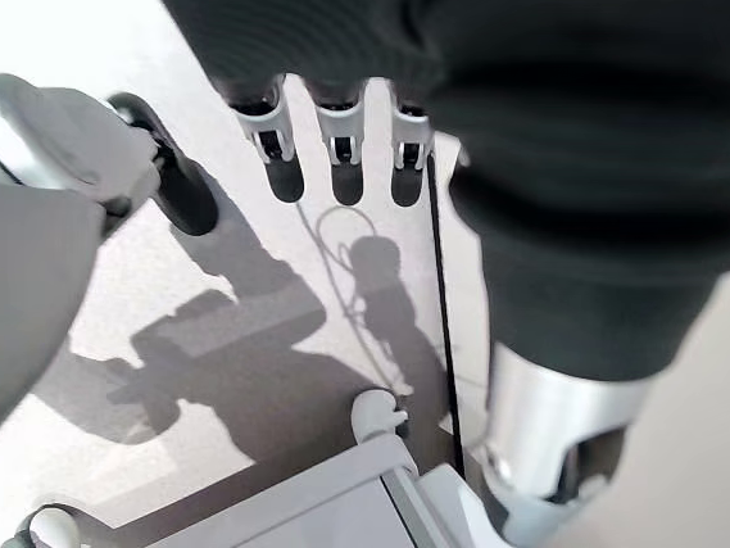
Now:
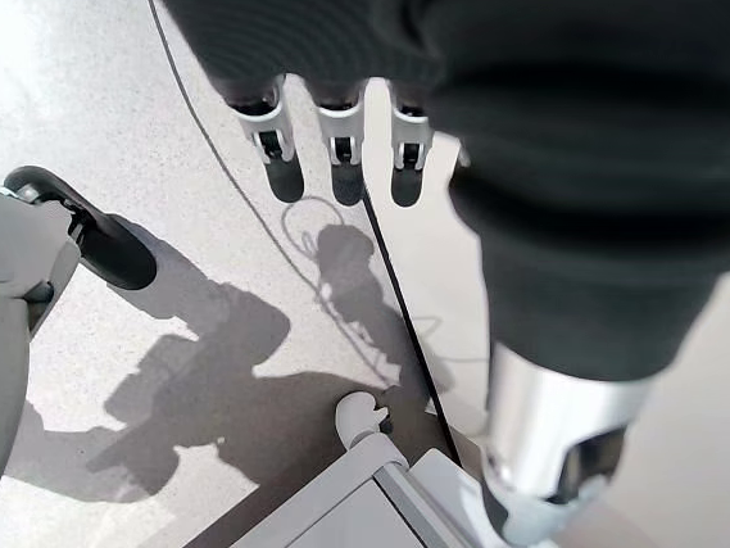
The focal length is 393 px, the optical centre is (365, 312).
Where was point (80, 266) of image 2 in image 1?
[150, 200]
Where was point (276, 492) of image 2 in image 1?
[279, 468]
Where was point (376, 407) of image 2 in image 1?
[396, 409]
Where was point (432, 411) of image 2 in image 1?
[449, 430]
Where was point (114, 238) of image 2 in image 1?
[189, 180]
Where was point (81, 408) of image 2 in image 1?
[117, 339]
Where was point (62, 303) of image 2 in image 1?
[126, 231]
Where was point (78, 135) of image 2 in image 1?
[177, 76]
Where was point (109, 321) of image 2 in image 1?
[163, 261]
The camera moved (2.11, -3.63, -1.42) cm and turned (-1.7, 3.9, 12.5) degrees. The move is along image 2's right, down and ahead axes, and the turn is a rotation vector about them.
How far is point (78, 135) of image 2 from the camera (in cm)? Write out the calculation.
Same point in image 1: (177, 76)
Lens distortion: too large to triangulate
Depth by eye ≈ 53.1 cm
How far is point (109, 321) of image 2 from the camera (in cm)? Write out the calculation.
Same point in image 1: (163, 261)
Lens distortion: small
With the camera's turn undone = (163, 261) rotated by (1.7, -3.9, -12.5) degrees = (120, 297)
Parallax in y = 297 − 321 = -24 px
Pixels from centre = 297 − 312 = -15 px
Depth = (focal length × move down − pixels from centre × move ahead) ÷ parallax = (393 × (-3.63) − (-15) × (-1.42)) ÷ (-24) = (-1426.59 − 21.3) ÷ (-24) = -1447.89 ÷ (-24) = 60.3 cm
